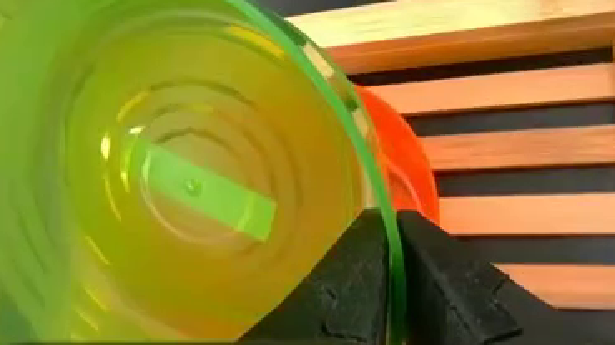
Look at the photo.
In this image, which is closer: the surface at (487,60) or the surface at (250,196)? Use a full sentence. When the surface at (487,60) and the surface at (250,196) are compared by distance to the camera, the closer is the surface at (250,196).
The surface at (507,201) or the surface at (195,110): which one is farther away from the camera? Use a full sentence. Out of the surface at (507,201) and the surface at (195,110), the one further from the camera is the surface at (507,201).
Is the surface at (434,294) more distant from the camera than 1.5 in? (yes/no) yes
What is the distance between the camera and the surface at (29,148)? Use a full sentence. The surface at (29,148) lies at roughly 5.8 in from the camera.
